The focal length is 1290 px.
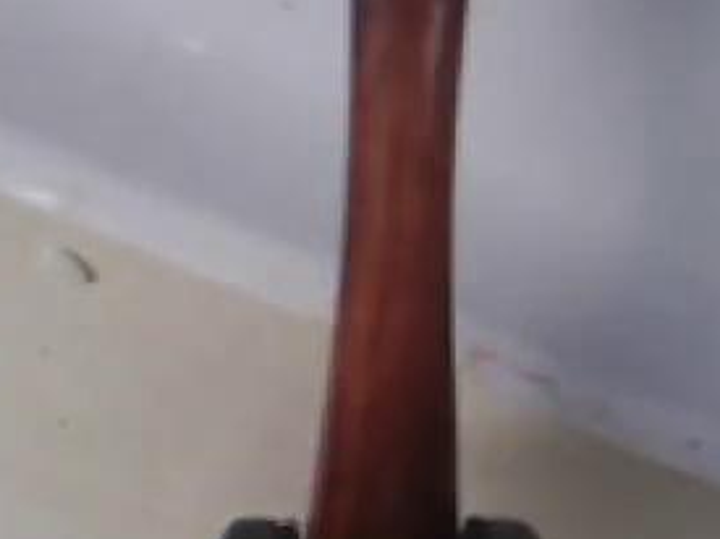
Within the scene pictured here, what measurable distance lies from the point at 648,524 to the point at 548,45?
0.069 meters

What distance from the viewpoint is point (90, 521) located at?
0.492 ft

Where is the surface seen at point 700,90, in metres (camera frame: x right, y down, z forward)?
(0.034, -0.018, 0.128)

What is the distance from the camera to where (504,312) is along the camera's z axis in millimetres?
137

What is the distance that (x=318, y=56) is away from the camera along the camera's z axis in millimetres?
121

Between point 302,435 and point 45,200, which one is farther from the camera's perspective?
point 302,435

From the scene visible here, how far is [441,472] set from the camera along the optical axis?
10.5 cm

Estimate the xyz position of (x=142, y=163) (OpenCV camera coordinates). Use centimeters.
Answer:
(-2.0, -1.0, 12.2)

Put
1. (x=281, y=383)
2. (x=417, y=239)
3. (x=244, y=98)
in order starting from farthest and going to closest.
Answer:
(x=281, y=383) > (x=244, y=98) > (x=417, y=239)

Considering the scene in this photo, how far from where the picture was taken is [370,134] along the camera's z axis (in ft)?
0.321

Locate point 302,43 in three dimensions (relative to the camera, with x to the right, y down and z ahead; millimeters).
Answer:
(-5, -21, 120)

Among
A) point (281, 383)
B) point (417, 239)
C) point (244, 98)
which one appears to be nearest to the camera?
point (417, 239)

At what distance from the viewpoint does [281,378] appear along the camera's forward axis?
0.467ft

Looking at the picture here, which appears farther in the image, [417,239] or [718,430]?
[718,430]

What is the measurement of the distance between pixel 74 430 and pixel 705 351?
0.071m

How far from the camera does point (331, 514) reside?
10.5 cm

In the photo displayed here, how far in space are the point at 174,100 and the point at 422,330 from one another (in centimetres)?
3.5

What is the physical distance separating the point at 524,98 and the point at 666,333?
34 millimetres

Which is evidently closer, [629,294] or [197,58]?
[197,58]

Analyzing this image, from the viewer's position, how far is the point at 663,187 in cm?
13.4

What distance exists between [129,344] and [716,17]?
0.068 meters

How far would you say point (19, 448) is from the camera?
0.143 m
